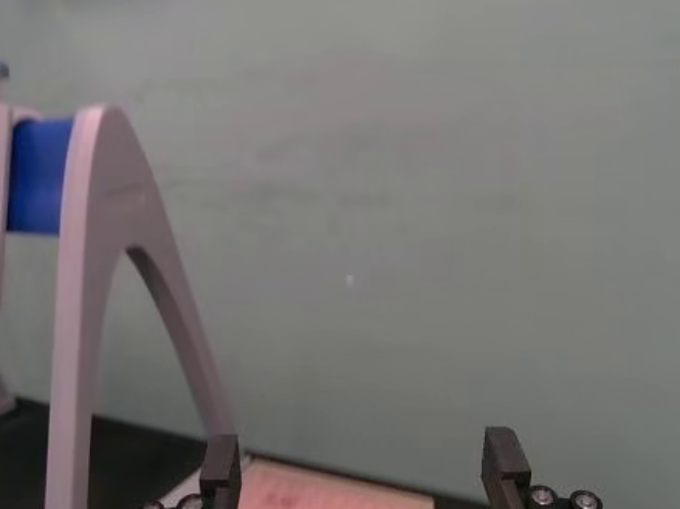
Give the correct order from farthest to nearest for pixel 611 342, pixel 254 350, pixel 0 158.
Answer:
1. pixel 254 350
2. pixel 611 342
3. pixel 0 158

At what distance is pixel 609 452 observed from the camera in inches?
25.40

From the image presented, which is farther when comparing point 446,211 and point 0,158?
point 446,211

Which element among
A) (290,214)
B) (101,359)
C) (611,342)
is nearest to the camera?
(611,342)

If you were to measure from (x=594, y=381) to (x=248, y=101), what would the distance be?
0.50 metres

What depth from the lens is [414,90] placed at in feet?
2.12

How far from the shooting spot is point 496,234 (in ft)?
2.12

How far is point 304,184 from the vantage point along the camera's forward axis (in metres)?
0.73

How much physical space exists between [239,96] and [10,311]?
0.61 meters

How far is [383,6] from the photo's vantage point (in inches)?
25.09

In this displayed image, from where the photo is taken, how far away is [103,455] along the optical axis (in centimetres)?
49.1

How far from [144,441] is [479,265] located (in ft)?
1.24

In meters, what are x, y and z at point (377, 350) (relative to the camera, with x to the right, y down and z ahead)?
(0.044, 0.115, 0.740)

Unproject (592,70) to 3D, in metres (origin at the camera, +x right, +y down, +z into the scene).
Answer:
(0.237, -0.173, 0.570)

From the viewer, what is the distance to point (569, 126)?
1.936 feet

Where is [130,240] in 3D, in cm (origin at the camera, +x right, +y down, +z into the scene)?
(-11.9, -0.8, 34.4)

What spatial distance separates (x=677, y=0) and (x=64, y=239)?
53.2cm

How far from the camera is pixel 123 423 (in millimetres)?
540

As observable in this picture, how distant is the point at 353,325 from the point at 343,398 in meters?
0.10

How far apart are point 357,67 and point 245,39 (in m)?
0.15

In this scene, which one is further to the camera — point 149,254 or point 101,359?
point 101,359

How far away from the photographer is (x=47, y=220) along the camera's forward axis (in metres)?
0.34

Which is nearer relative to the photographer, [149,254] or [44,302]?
[149,254]
